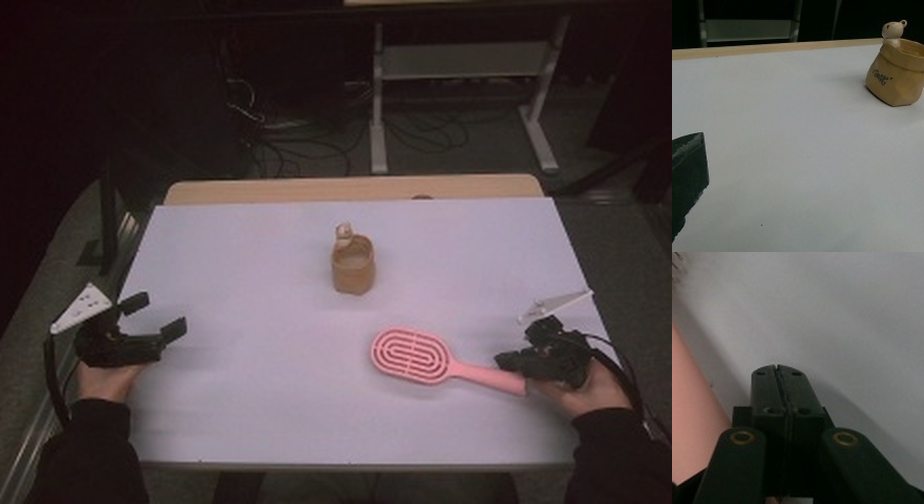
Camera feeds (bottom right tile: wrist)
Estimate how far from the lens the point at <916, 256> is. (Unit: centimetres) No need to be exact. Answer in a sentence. The estimated depth of the point at <916, 256> from the camera is 13 cm.
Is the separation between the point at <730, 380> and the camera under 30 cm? yes
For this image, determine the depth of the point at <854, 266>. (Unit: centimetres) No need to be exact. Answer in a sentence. The camera sees the point at <854, 266> at a depth of 13 cm.
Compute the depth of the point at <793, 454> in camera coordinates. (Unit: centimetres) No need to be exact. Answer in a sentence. The depth of the point at <793, 454> is 7 cm.
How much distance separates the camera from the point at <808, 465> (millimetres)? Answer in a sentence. Relative to the camera, the point at <808, 465> sits at a depth of 75 mm.
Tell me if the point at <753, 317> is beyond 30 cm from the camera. no
